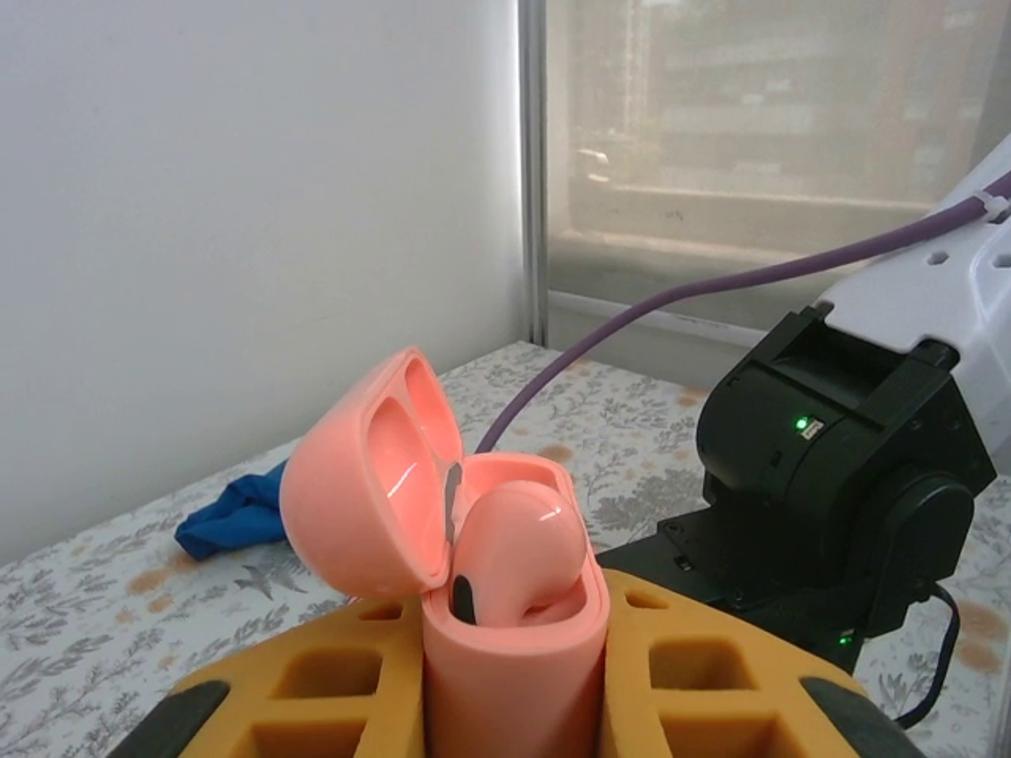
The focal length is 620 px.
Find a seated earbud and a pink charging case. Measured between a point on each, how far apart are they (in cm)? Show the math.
Seated earbud: at (522, 544), depth ~ 7.0 cm
Pink charging case: at (370, 480), depth ~ 6.2 cm
Gap in the image plane ~ 1.8 cm
Depth gap = 7.0 - 6.2 = 0.8 cm
Total distance = sqrt(gap in the image plane**2 + depth gap**2) = sqrt(1.8**2 + 0.8**2) = 2.0 cm
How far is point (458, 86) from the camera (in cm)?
87.7
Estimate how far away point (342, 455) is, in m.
0.064
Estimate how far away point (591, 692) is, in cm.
6.8
